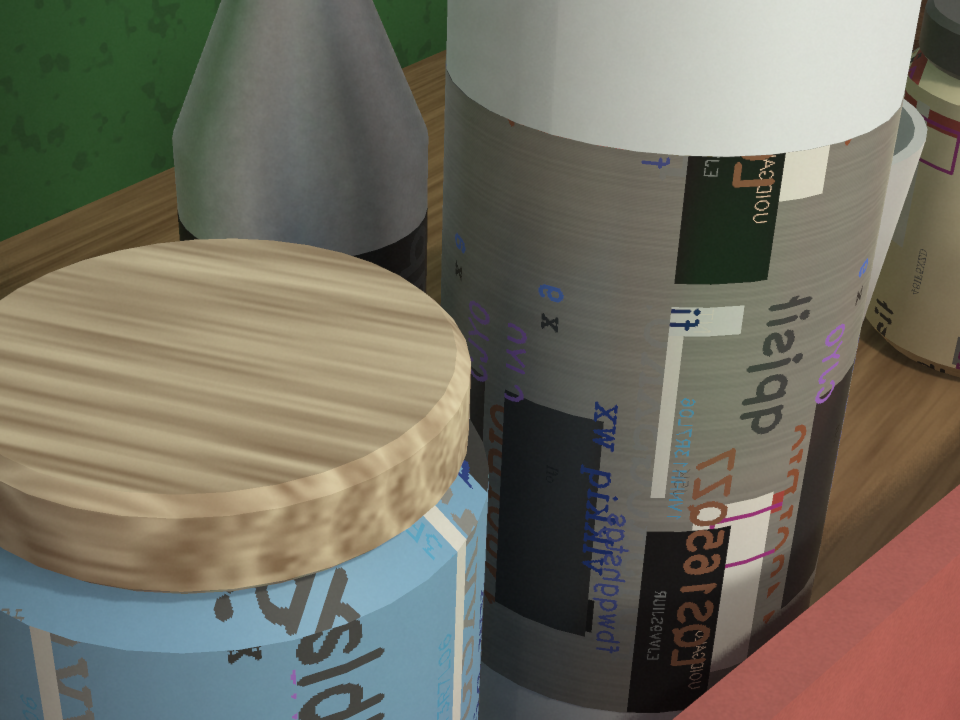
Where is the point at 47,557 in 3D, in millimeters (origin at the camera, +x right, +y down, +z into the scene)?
(-53, 24, 182)

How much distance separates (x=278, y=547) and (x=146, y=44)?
402mm

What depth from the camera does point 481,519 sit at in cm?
20.9

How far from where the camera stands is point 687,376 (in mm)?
237

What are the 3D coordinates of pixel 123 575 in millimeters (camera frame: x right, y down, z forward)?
(-43, 26, 180)

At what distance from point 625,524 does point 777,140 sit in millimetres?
72

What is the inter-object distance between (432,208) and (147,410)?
0.368 metres

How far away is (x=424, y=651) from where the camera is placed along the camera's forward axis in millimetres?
201

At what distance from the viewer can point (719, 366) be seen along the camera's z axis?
237 millimetres

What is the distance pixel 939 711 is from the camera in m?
0.289

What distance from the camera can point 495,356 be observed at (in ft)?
0.819

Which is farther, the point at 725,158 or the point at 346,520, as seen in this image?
the point at 725,158

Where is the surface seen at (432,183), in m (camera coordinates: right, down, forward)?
(-0.018, -0.068, 0.572)

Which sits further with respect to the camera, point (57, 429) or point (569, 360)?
point (569, 360)

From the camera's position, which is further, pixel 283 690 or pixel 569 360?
pixel 569 360

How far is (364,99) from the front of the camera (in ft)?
0.957

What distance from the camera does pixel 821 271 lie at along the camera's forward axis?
235 mm

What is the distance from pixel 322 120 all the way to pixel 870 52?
0.111 meters

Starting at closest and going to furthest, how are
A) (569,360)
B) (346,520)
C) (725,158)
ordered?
(346,520) → (725,158) → (569,360)

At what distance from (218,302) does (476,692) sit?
0.232 feet

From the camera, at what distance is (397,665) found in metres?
0.197

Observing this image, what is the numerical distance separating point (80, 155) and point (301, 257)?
333 mm

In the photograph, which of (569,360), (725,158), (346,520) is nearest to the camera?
(346,520)
